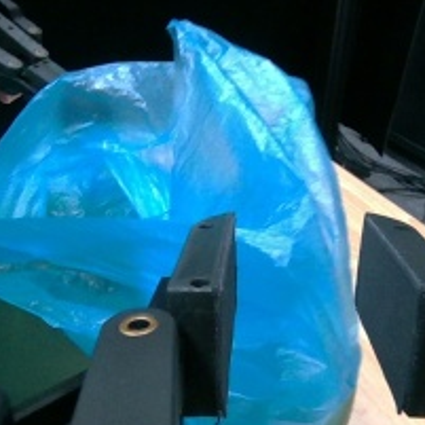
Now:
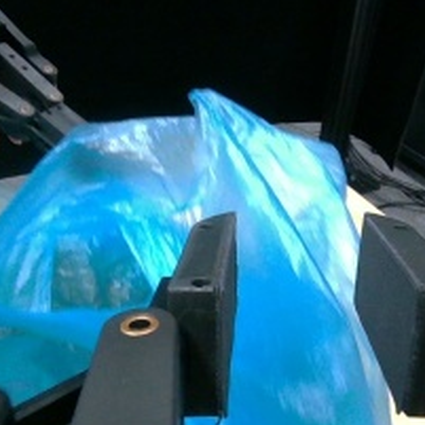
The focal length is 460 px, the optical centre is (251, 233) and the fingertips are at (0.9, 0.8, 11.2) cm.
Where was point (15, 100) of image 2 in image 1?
[3, 55]
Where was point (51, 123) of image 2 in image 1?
[38, 75]
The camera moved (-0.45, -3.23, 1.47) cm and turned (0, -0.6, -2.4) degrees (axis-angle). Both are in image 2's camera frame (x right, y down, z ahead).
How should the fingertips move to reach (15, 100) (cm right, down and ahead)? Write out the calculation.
In image 1: (3, 55)
Lens distortion: small
With the camera's turn undone = (3, 55) rotated by (0, 0.6, 2.4) degrees = (17, 46)
Disparity in y = 46 - 100 = -54 px
Pixels from centre = 46 - 233 = -187 px
Depth = (focal length * move down - pixels from centre * move ahead) / disparity = (460 * (-3.23) - (-187) * 1.47) / (-54) = (-1485.8 - (-274.89)) / (-54) = -1210.91 / (-54) = 22.4 cm
Right of the camera = (x - centre x) * depth / focal length = (15 - 251) * 22.4 / 460 = -11.5 cm
Down from the camera = (y - centre y) * depth / focal length = (100 - 233) * 22.4 / 460 = -6.5 cm
From the fingertips = (right, down, depth) - fingertips = (-11.5, -6.5, 22.4) - (0.9, 0.8, 11.2) = (-12.4, -7.3, 11.2) cm
Between the fingers? no
